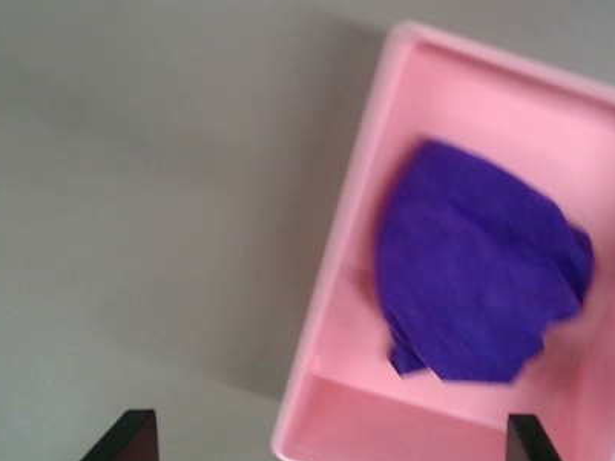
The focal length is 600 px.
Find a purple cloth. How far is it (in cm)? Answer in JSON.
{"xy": [482, 261], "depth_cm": 45.9}
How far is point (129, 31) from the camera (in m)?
0.438
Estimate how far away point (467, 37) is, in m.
0.433
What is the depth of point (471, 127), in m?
0.454
